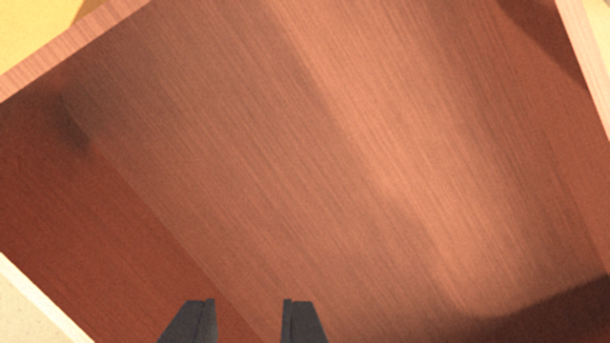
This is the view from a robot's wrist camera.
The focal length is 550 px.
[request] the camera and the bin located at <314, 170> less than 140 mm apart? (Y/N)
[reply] N.
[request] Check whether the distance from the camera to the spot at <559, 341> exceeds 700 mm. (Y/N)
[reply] N.
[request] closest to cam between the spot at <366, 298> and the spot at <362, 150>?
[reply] the spot at <362, 150>
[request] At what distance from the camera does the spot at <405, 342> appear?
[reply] It's 280 mm away.
